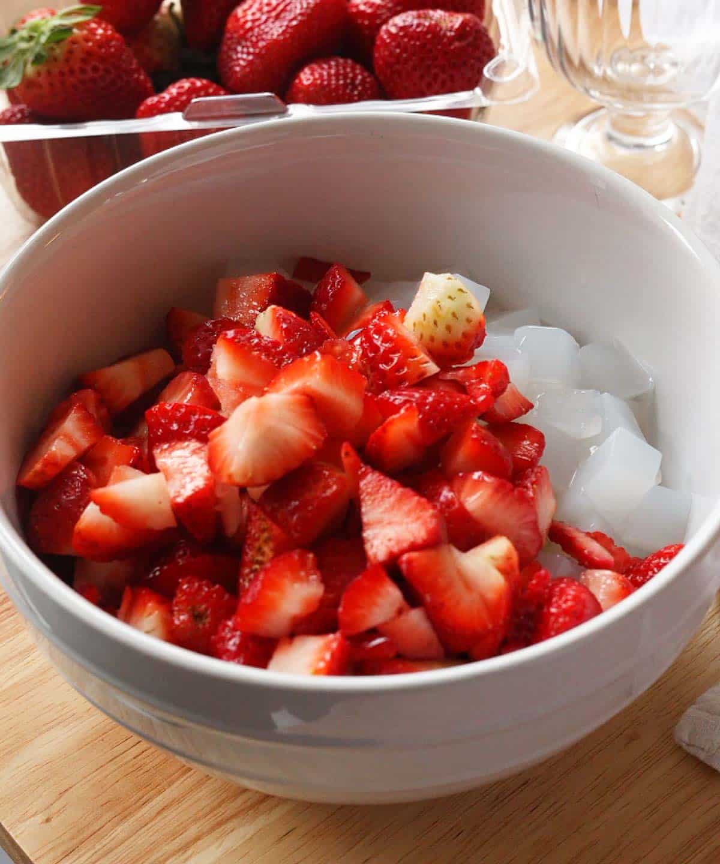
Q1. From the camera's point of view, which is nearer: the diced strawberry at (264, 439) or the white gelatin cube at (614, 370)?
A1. diced strawberry

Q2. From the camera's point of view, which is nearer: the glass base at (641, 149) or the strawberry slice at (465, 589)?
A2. strawberry slice

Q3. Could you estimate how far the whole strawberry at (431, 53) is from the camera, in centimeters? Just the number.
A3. 55.6

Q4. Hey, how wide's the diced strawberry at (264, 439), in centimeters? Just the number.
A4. 1.9

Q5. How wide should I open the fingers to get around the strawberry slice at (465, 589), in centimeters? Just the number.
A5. 2.5

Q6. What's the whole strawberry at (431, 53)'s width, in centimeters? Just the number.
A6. 2.9

